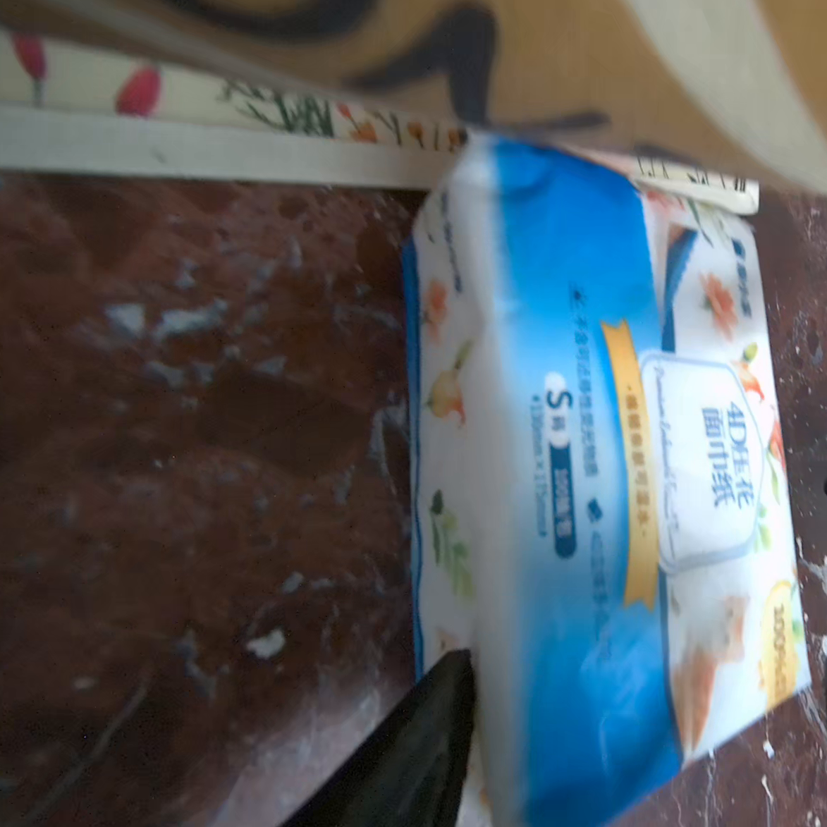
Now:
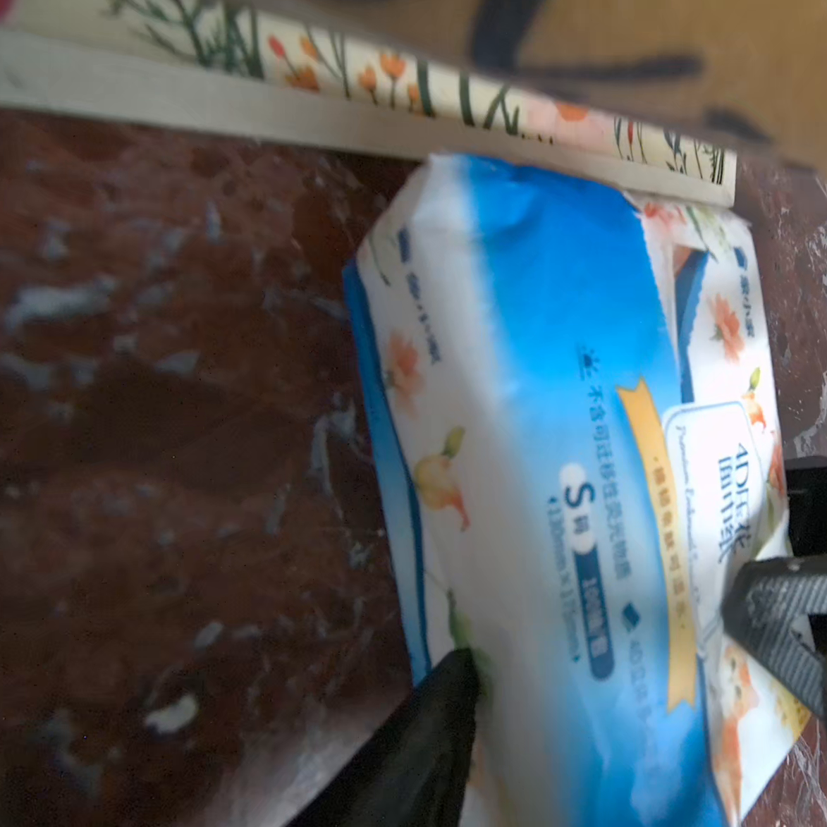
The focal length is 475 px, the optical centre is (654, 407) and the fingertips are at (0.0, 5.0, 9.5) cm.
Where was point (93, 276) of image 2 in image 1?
[211, 300]
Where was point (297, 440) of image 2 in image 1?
[360, 429]
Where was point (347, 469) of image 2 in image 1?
[398, 451]
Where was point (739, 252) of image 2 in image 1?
[736, 243]
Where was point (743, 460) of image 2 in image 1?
[738, 420]
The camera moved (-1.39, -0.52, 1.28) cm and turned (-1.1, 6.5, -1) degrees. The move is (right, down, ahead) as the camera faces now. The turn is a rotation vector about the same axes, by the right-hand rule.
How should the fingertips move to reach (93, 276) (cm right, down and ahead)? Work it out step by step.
In image 1: (211, 300)
Lens distortion: small
With the camera's turn undone = (211, 300) rotated by (1.1, -6.5, 1) degrees = (97, 267)
Disparity in y = 267 − 276 = -9 px, too small to triangulate
Estimated depth ≈ 8.5 cm
Right of the camera ≈ -10.1 cm
Down from the camera ≈ -2.2 cm
From the fingertips = (right, down, depth) − fingertips = (-10.1, -2.2, 8.5) − (0.0, 5.0, 9.5) = (-10.1, -7.2, -1.0) cm
If I closed now, would that point be between the fingertips? no
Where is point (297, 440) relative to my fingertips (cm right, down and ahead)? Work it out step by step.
In image 1: (360, 429)
Lens distortion: small
With the camera's turn undone = (360, 429) rotated by (1.1, -6.5, 1) degrees = (279, 415)
Disparity in y = 415 − 440 = -25 px
Pixels from centre = 415 − 407 = 8 px
Depth = (focal length × move down − pixels from centre × move ahead) ÷ disparity = (475 × (-0.52) − 8 × 1.28) ÷ (-25) = (-247 − 10.24) ÷ (-25) = -257.24 ÷ (-25) = 10.3 cm
Right of the camera = (x − centre x) × depth ÷ focal length = (297 − 654) × 10.3 ÷ 475 = -7.7 cm
Down from the camera = (y − centre y) × depth ÷ focal length = (440 − 407) × 10.3 ÷ 475 = 0.7 cm
From the fingertips = (right, down, depth) − fingertips = (-7.7, 0.7, 10.3) − (0.0, 5.0, 9.5) = (-7.7, -4.3, 0.8) cm
If I closed now, would that point be between the fingertips? no
